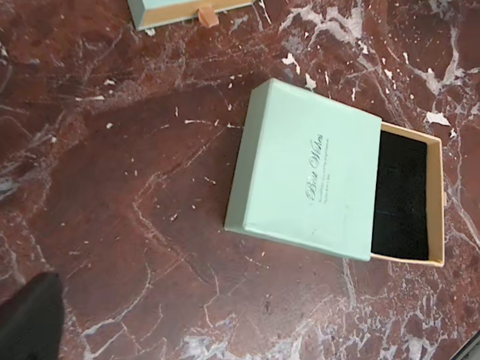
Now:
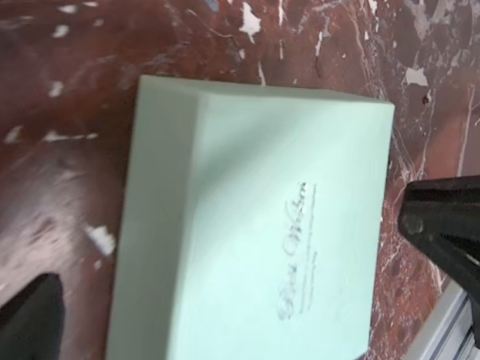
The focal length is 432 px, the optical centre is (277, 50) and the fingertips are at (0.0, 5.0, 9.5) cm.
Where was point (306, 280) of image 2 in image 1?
[323, 186]
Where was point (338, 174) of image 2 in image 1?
[342, 138]
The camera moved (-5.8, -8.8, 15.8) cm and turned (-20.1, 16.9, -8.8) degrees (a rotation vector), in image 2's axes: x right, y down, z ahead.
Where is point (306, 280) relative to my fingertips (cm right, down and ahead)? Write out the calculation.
Same point in image 1: (323, 186)
Lens distortion: small
Without the rotation = (323, 186) rotated by (20.1, -16.9, 8.8) degrees = (185, 26)
Parallax in y = 26 - 280 = -254 px
Pixels from centre = 26 - 50 = -24 px
Depth = (focal length × move down - pixels from centre × move ahead) / parallax = (432 × (-8.8) - (-24) × 15.8) / (-254) = (-3801.6 - (-379.2)) / (-254) = -3422.4 / (-254) = 13.5 cm
Right of the camera ≈ 0.9 cm
Down from the camera ≈ 6.7 cm
From the fingertips = (right, down, depth) - fingertips = (0.9, 6.7, 13.5) - (0.0, 5.0, 9.5) = (0.9, 1.7, 4.0) cm
Would closing now pinch that exact spot? no
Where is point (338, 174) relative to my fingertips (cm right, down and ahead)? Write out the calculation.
Same point in image 1: (342, 138)
Lens distortion: small
Without the rotation = (342, 138) rotated by (20.1, -16.9, 8.8) degrees = (210, -17)
Parallax in y = -17 - 174 = -191 px
Pixels from centre = -17 - 50 = -67 px
Depth = (focal length × move down - pixels from centre × move ahead) / parallax = (432 × (-8.8) - (-67) × 15.8) / (-191) = (-3801.6 - (-1058.6)) / (-191) = -2743 / (-191) = 14.4 cm
Right of the camera ≈ 2.0 cm
Down from the camera ≈ 3.8 cm
From the fingertips = (right, down, depth) - fingertips = (2.0, 3.8, 14.4) - (0.0, 5.0, 9.5) = (2.0, -1.2, 4.9) cm
Would closing now pinch that exact spot? no
